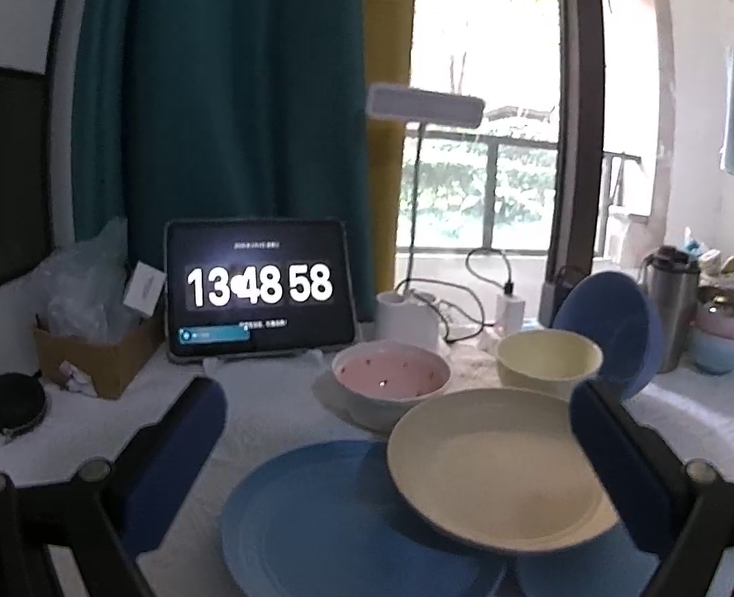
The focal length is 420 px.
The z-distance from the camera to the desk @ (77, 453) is 304 millimeters.
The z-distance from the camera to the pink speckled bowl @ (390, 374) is 463 millimeters.
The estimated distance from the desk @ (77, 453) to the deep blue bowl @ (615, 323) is 609 millimeters.
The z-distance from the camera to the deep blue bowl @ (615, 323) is 453 millimeters.
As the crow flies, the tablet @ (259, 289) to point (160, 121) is 277 millimeters.
